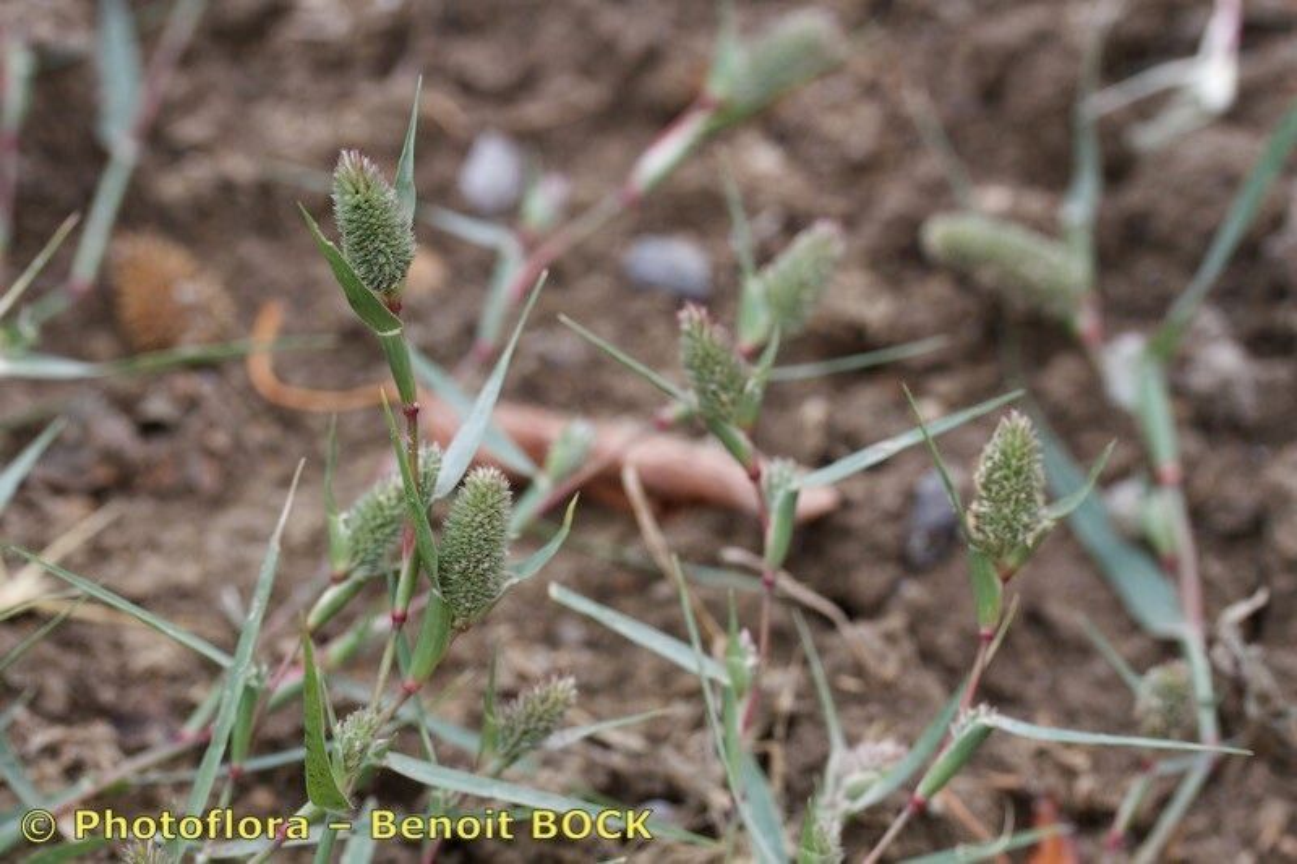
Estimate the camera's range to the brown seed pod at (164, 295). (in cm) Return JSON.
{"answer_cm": 25.8}
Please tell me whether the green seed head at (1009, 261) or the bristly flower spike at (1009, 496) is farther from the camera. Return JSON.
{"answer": "green seed head"}
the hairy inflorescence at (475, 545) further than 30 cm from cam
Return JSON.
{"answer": false}
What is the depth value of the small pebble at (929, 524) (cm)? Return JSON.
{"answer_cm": 24.0}
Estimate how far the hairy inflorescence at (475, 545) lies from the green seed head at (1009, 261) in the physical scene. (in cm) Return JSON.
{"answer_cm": 10.2}
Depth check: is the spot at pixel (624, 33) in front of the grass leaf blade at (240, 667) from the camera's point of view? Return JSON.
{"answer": false}
